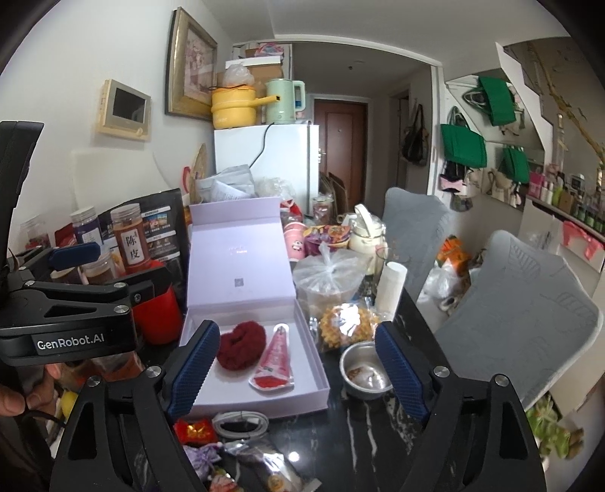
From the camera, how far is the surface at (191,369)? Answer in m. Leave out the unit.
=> 0.08
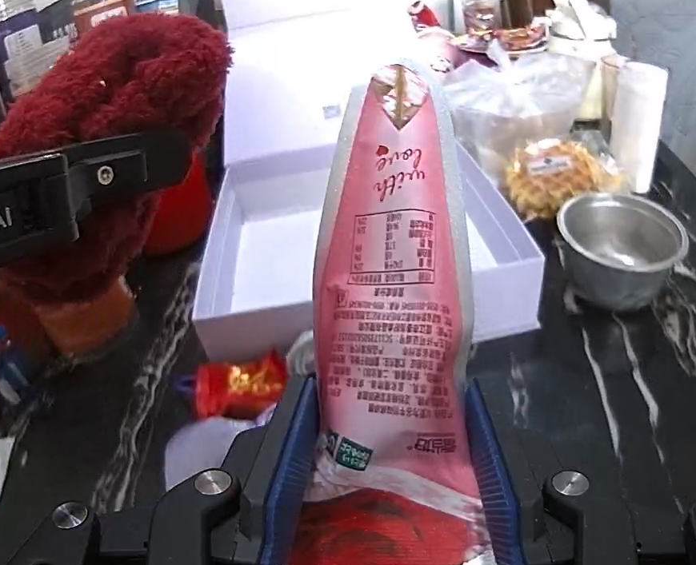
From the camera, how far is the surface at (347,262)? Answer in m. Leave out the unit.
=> 0.13
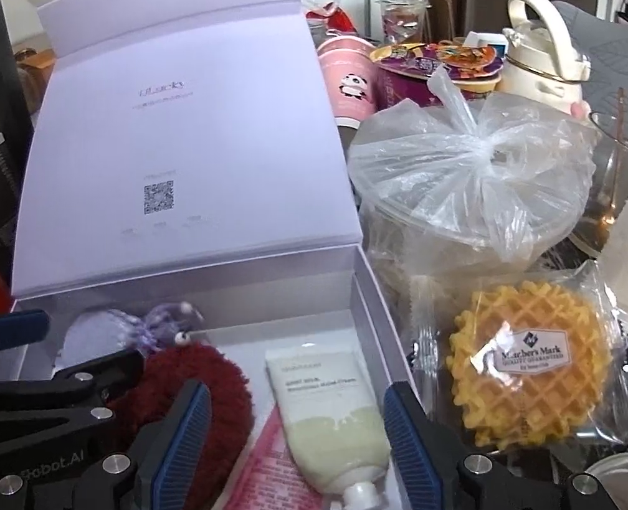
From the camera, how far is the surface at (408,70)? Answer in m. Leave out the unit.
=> 0.31
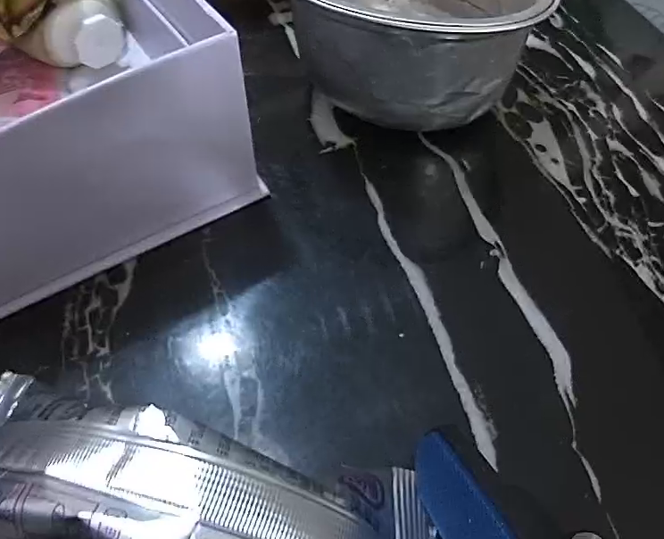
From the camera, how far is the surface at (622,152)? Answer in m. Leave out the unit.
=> 0.19
